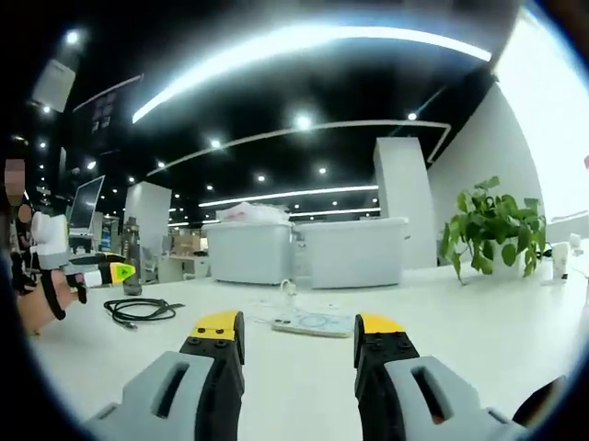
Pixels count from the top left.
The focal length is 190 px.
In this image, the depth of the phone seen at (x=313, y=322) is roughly 0.3 m.
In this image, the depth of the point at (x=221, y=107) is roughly 2.4 m.
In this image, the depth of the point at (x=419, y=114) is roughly 2.4 m.
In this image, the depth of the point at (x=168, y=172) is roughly 4.1 m.
